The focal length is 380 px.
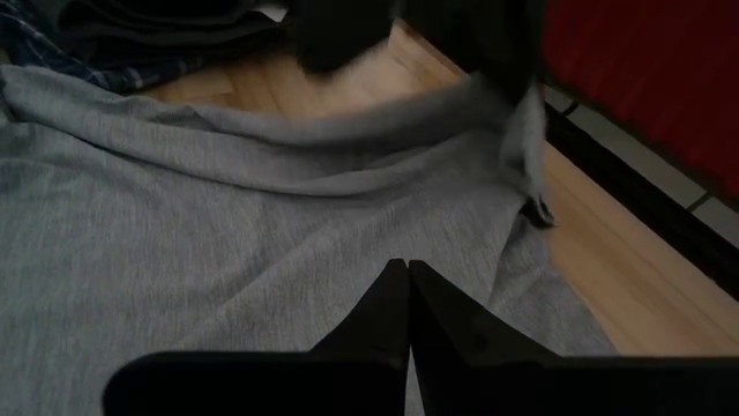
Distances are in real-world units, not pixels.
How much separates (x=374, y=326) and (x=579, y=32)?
370 mm

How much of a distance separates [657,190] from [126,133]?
16.01 inches

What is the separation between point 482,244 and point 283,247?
0.408 feet

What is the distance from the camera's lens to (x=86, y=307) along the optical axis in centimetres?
18.5

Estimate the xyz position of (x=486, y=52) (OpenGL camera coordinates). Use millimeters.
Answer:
(58, 79, -189)

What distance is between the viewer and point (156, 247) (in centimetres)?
21.4

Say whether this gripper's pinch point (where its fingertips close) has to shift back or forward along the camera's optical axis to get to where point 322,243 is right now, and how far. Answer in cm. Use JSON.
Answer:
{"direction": "forward", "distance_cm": 12.2}

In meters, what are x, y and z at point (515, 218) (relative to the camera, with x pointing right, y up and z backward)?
(0.104, -0.007, -0.270)

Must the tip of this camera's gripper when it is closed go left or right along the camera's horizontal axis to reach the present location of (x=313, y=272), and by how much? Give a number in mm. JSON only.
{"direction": "left", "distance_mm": 44}

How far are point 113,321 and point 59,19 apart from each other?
0.702ft

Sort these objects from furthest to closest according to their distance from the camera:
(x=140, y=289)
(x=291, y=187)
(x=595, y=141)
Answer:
(x=595, y=141)
(x=291, y=187)
(x=140, y=289)

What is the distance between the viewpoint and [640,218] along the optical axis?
294mm

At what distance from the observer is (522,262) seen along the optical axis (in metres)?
0.248

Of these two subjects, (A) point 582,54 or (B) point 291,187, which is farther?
(A) point 582,54

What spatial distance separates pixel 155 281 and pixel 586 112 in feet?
1.218

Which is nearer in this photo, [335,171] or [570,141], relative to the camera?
[335,171]

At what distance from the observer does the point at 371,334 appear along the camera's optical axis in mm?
63

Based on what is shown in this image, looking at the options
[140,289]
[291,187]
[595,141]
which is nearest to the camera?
[140,289]

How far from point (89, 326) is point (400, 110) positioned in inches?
8.98

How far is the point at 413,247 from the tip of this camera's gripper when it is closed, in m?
0.128

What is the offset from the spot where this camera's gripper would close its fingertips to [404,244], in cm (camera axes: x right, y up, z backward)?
(1.1, -0.3, -12.9)

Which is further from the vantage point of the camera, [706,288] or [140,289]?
[706,288]

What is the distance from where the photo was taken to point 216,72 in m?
0.345

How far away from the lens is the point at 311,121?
11.18 inches

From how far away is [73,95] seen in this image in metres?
0.274

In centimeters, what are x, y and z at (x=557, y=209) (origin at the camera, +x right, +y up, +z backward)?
(14.4, 0.0, -28.9)

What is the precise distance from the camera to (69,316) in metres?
0.181
